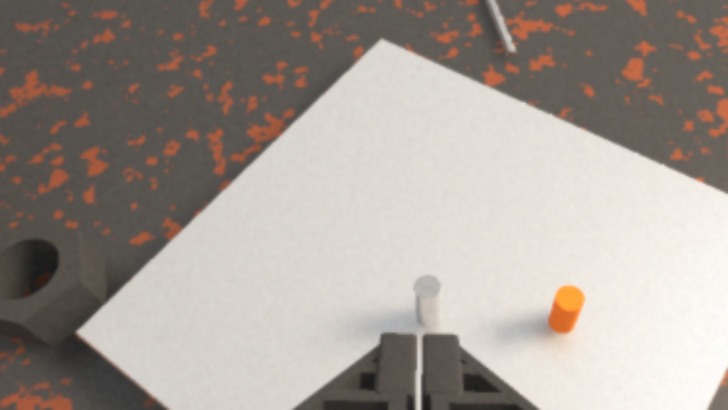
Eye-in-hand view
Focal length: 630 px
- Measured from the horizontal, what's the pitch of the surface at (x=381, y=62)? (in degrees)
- About 0°
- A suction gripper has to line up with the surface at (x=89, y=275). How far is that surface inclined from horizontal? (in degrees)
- About 90°
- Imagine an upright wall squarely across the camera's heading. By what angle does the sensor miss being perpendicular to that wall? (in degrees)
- About 37°
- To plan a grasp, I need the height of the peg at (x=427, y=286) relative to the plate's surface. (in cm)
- About 2 cm
